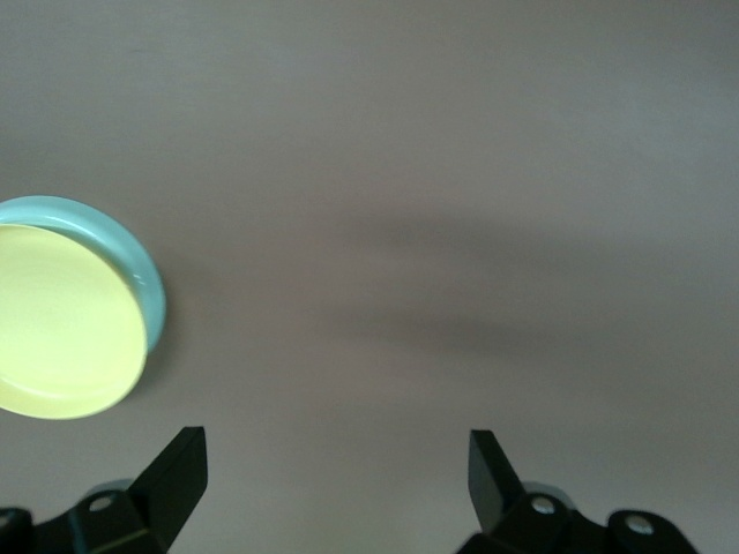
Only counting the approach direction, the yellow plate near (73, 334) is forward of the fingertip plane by 0.234 meters.
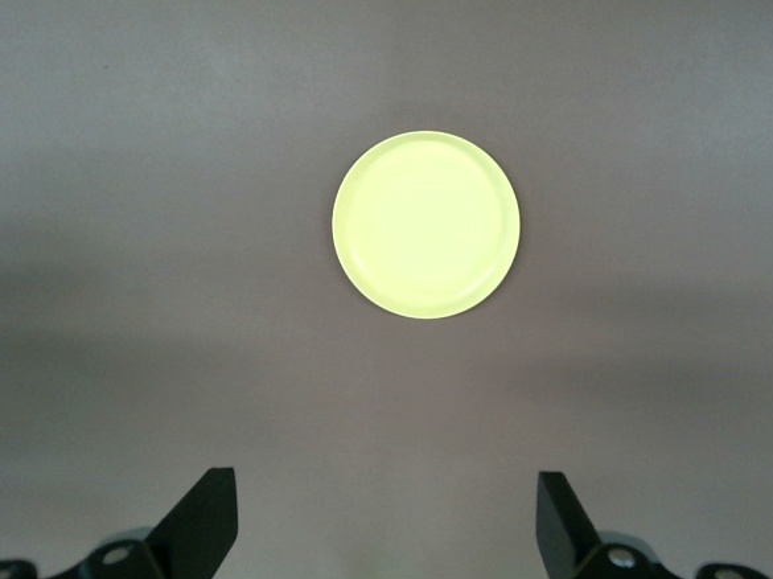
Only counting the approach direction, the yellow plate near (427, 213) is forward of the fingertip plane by 0.367 meters.
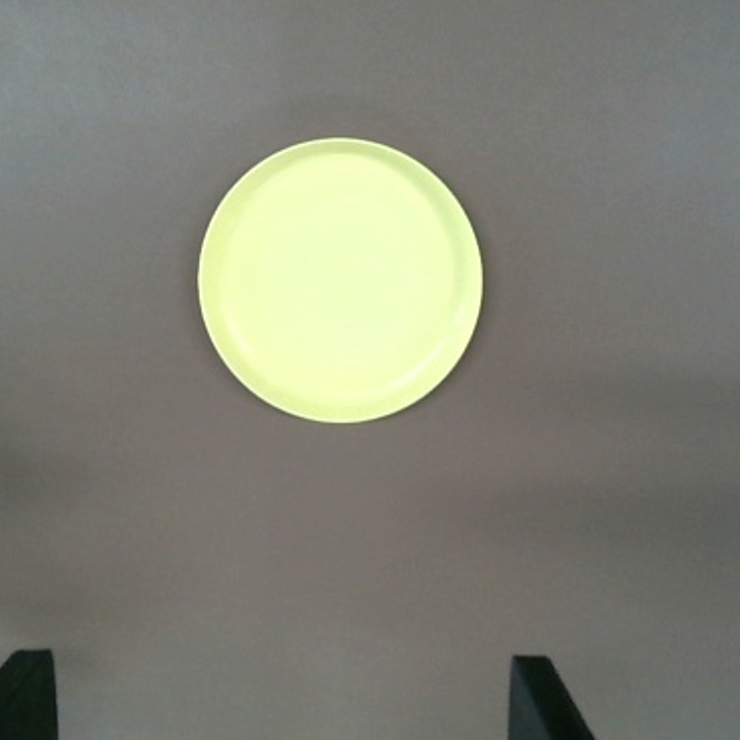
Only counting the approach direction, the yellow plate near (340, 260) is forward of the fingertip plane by 0.366 meters.
